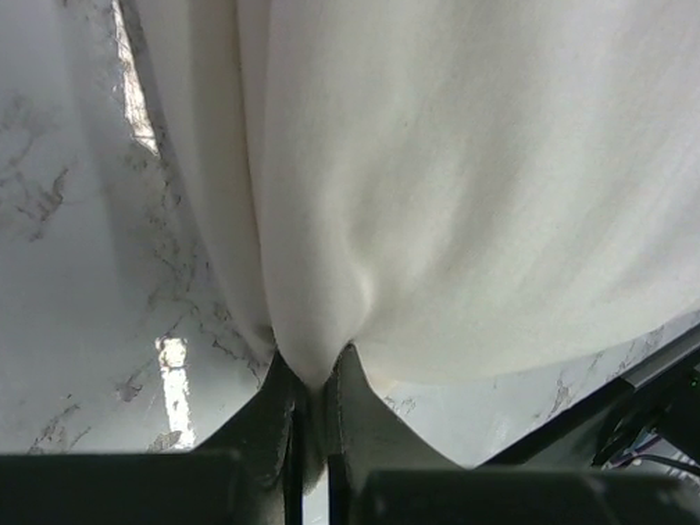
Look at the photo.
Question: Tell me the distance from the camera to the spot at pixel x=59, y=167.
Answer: ~9.5 centimetres

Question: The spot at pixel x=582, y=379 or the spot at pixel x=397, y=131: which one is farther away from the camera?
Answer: The spot at pixel x=582, y=379

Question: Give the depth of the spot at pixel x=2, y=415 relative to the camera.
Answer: ~11.2 centimetres

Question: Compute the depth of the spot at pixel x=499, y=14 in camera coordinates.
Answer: ~13.3 centimetres

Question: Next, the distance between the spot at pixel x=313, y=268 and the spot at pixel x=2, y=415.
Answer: ~7.5 centimetres

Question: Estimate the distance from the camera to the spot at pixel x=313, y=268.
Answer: ~12.9 centimetres

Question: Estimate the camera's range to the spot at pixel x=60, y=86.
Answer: ~8.9 centimetres

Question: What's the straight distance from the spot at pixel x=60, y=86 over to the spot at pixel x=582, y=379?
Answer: ~33.9 centimetres

